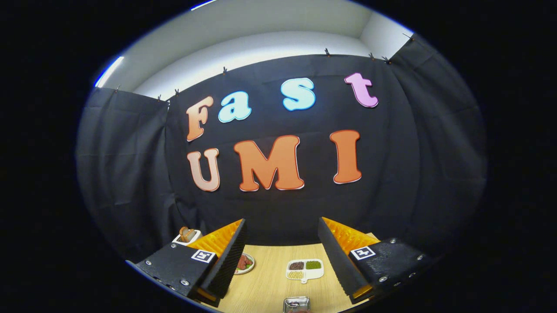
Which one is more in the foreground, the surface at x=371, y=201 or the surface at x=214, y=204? The surface at x=371, y=201.
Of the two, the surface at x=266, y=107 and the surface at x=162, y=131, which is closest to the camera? The surface at x=266, y=107.
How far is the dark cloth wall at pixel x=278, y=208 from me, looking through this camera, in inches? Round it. 28 inches.
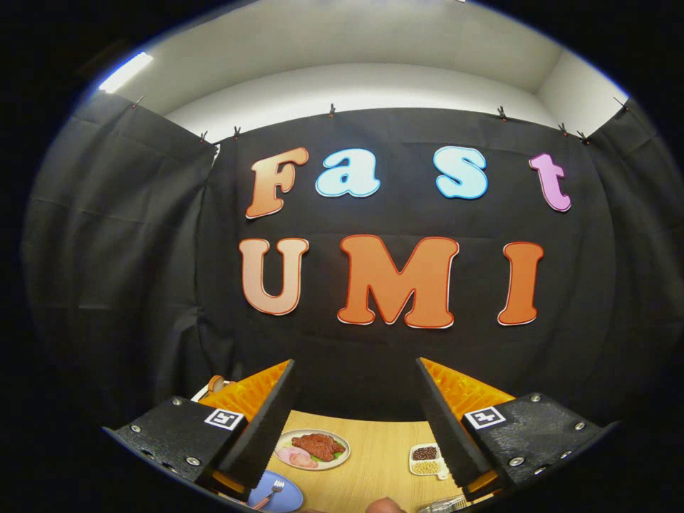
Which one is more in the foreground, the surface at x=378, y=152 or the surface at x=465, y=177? The surface at x=465, y=177.
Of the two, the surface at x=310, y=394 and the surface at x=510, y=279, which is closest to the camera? The surface at x=510, y=279.
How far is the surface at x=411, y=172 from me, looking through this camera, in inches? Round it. 28 inches.
